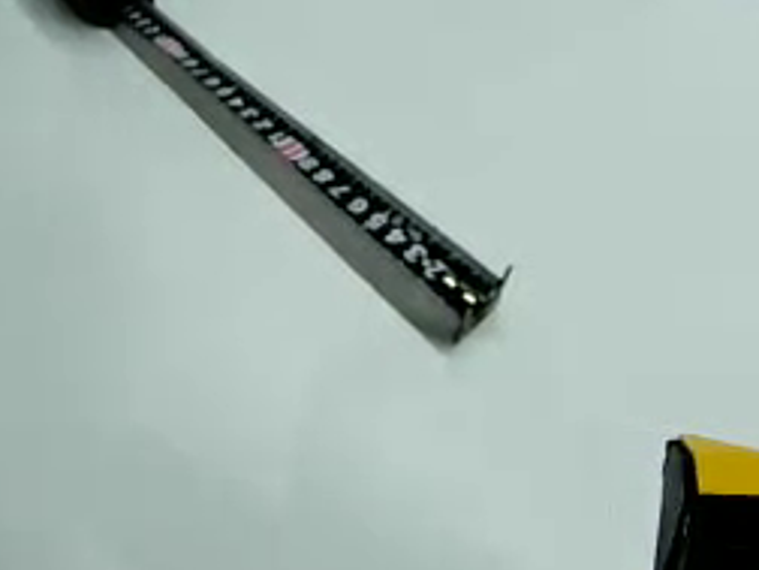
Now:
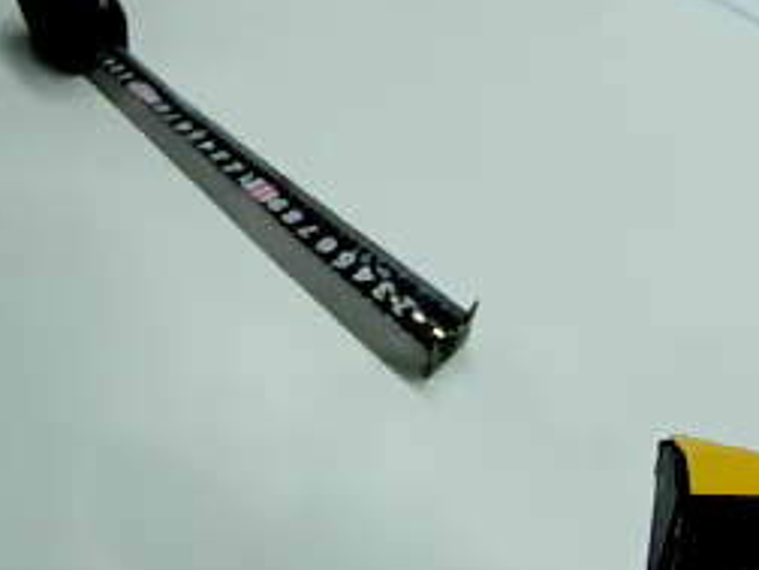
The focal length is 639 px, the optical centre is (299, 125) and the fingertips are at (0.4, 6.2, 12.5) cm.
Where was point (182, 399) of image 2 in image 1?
[205, 360]
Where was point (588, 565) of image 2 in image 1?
[601, 546]
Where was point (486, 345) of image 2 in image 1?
[515, 313]
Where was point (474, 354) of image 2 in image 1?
[505, 321]
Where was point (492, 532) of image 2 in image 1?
[512, 506]
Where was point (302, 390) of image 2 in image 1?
[329, 353]
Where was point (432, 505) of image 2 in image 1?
[455, 475]
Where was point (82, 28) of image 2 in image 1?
out of view
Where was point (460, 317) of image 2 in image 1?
[492, 283]
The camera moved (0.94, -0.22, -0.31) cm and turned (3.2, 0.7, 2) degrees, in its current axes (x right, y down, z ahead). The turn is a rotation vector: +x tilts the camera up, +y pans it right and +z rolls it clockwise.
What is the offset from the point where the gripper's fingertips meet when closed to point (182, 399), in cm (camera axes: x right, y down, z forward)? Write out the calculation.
Match in image 1: (205, 360)
Lens distortion: too large to triangulate
Depth: about 19.5 cm
Right of the camera: about -3.9 cm
Down from the camera: about 9.0 cm
From the fingertips = (right, down, depth) - fingertips = (-3.9, 9.0, 19.5) - (0.4, 6.2, 12.5) = (-4.3, 2.8, 7.0) cm
Between the fingers? no
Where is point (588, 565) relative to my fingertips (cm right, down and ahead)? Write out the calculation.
Match in image 1: (601, 546)
Lens distortion: too large to triangulate
Depth: about 14.2 cm
Right of the camera: about 8.6 cm
Down from the camera: about 13.0 cm
From the fingertips = (right, down, depth) - fingertips = (8.6, 13.0, 14.2) - (0.4, 6.2, 12.5) = (8.2, 6.8, 1.7) cm
Between the fingers? no
